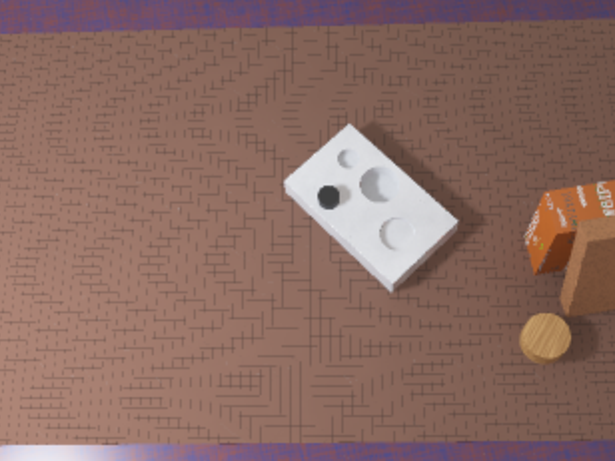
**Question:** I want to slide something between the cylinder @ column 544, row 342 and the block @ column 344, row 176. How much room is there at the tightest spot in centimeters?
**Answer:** 11

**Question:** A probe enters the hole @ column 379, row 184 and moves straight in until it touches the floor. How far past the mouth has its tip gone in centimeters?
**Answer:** 2

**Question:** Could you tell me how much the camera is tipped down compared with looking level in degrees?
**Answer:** 68

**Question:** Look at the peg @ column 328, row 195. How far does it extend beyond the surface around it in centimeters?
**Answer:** 1

